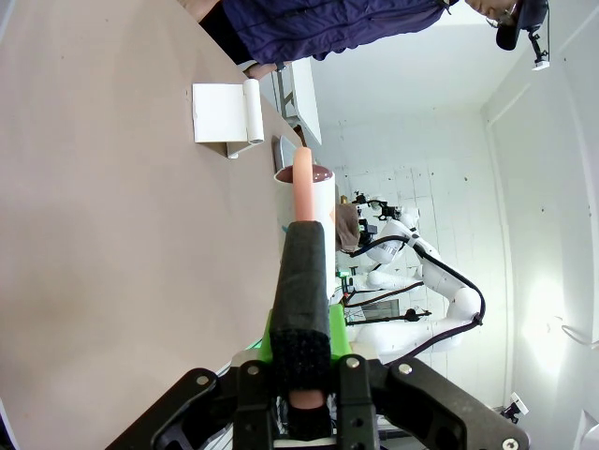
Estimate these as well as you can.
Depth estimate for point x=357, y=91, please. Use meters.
3.45 meters from the camera.
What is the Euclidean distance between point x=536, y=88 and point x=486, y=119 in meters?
My estimate is 1.41 meters.
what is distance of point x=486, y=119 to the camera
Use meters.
Somewhere near 3.46 meters.
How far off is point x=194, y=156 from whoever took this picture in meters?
That's 0.49 meters.
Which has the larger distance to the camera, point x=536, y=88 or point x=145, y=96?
That's point x=536, y=88.
